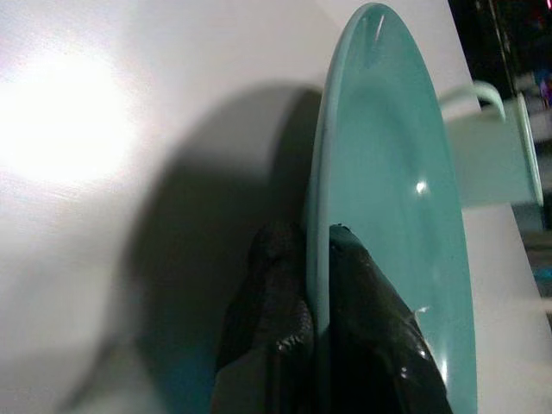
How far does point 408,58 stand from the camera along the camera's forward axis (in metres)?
0.16

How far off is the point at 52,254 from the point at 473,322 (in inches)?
8.89

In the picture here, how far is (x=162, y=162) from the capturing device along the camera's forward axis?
93 mm

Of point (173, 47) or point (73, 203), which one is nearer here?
point (73, 203)

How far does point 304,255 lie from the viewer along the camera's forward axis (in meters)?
0.07

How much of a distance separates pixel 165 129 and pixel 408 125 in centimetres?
13.7

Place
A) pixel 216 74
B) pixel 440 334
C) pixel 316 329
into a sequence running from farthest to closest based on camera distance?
pixel 440 334 → pixel 216 74 → pixel 316 329

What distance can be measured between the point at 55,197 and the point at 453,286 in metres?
0.21

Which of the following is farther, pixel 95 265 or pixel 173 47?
pixel 173 47

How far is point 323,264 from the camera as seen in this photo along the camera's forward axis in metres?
0.07

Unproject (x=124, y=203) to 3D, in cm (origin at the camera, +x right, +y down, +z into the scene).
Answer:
(-3.7, -0.1, 8.4)

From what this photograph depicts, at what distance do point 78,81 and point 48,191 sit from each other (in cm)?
2.7

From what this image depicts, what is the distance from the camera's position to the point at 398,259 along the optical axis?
19.0 centimetres

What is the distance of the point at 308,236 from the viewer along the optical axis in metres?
0.07

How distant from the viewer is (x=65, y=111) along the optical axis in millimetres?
77

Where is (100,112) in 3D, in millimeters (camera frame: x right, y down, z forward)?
(-42, -23, 83)

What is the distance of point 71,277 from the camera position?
0.244ft

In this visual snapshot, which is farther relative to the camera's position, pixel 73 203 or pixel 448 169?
pixel 448 169

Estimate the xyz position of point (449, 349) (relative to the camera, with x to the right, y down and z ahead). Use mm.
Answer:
(100, 83, 204)

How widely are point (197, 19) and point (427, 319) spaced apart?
0.19 metres

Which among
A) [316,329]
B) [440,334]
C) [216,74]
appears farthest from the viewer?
[440,334]

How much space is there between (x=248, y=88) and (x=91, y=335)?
0.09 metres

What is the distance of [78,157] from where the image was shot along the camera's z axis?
7.8cm
